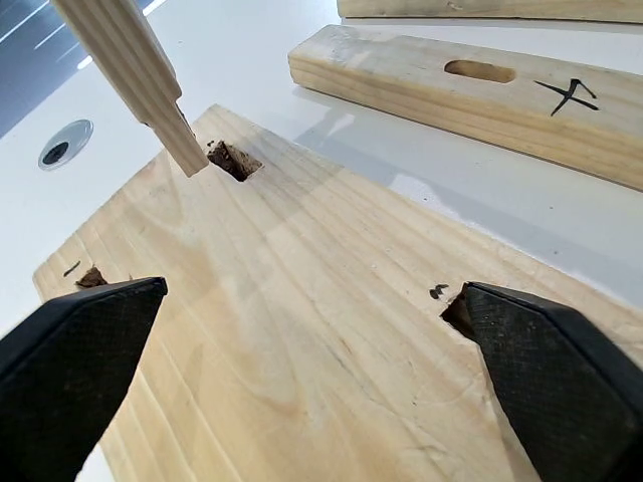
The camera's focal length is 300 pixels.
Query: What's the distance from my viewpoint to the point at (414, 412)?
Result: ~3.4 in.
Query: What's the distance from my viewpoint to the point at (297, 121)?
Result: ~7.8 in.
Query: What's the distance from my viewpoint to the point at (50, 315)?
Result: ~2.4 in.
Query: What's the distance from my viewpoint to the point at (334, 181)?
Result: ~5.2 in.
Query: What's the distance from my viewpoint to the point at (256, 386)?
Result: ~4.0 in.
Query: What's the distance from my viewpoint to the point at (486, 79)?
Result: ~5.7 in.
